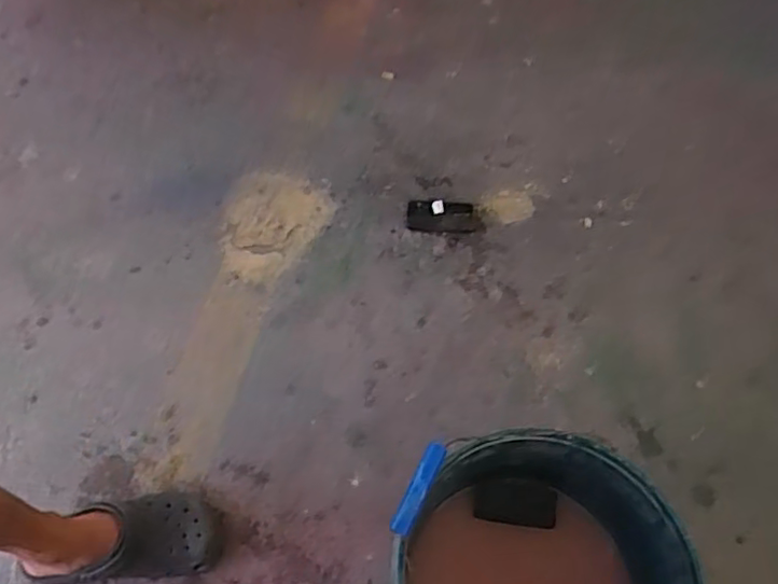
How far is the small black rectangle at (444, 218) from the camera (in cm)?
128.4
